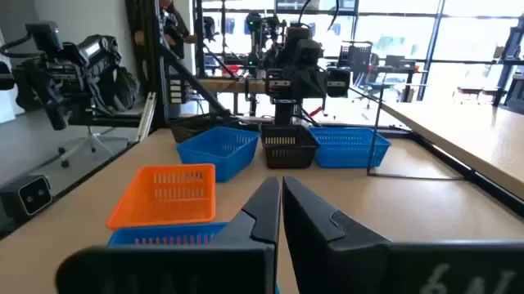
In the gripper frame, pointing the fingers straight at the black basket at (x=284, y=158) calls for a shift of 3.3 cm to the right and 14.8 cm down.
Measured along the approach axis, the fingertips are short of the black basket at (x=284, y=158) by 38.8 cm.
